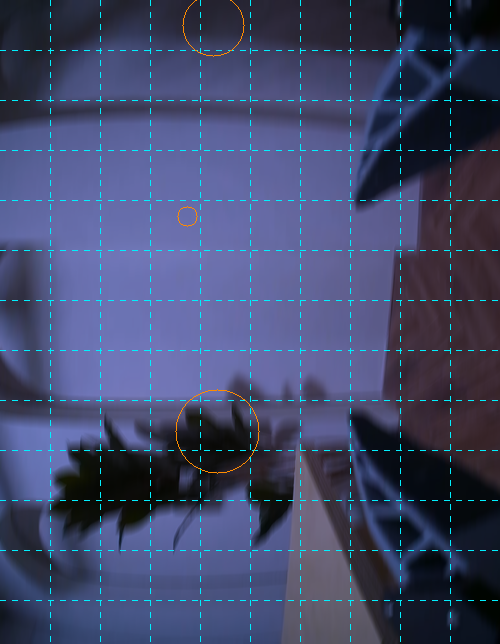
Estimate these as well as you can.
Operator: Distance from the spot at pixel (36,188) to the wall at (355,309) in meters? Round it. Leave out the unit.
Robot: 1.5
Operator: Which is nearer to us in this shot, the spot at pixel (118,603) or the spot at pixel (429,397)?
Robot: spot at pixel (429,397)
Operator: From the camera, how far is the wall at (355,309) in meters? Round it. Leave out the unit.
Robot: 1.6
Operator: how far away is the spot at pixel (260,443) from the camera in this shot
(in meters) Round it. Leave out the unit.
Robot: 1.5
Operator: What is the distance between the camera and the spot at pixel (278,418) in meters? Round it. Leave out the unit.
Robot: 1.5
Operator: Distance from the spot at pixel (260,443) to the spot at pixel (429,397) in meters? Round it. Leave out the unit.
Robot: 0.8
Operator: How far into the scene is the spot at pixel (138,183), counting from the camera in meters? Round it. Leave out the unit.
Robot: 1.2
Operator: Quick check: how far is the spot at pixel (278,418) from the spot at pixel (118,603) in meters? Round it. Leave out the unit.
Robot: 1.6
